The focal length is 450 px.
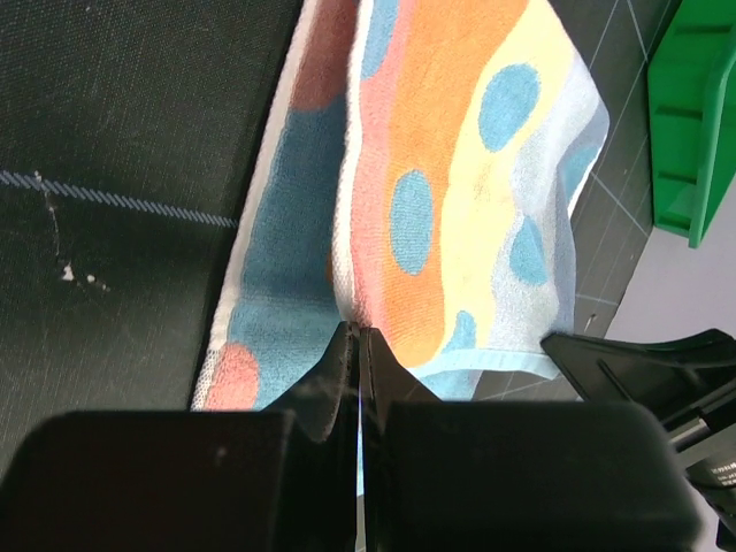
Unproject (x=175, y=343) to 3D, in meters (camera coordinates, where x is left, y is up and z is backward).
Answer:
(0.066, -0.022, -0.154)

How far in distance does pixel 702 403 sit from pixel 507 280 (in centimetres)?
14.1

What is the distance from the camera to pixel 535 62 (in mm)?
232

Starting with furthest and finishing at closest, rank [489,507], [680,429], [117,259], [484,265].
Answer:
[680,429]
[484,265]
[117,259]
[489,507]

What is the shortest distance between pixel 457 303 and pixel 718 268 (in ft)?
2.114

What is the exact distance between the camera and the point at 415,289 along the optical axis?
0.206 meters

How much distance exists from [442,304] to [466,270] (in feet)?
0.088

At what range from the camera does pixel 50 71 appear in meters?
0.104

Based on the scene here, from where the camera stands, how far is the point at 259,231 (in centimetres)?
16.0

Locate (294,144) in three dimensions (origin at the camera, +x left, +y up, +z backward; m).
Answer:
(0.026, 0.047, -0.157)

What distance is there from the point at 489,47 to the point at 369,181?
0.095 meters

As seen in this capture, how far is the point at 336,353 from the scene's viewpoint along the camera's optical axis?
0.366 feet

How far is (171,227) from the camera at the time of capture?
0.455ft

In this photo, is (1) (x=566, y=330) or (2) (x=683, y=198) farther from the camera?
(2) (x=683, y=198)

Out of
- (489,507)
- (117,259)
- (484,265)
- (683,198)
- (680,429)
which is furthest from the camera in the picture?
(683,198)

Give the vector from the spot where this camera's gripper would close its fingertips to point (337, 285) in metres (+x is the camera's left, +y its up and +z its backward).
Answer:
(0.007, 0.016, 0.003)

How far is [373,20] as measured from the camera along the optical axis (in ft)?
0.519

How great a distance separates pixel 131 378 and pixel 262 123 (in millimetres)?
94

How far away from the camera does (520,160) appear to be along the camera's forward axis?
253mm

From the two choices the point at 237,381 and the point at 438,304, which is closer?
the point at 237,381

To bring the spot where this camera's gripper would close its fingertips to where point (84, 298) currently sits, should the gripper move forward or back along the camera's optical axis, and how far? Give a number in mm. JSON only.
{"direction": "back", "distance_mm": 22}

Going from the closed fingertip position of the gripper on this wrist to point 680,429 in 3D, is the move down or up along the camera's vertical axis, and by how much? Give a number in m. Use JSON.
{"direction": "down", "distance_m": 0.074}

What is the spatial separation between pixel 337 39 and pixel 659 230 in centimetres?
73.1

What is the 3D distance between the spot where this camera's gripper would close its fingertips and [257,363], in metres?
0.053

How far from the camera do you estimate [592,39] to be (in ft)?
0.986

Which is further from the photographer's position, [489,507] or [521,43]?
[521,43]

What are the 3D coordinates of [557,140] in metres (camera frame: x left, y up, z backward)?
(-0.113, 0.083, -0.271)
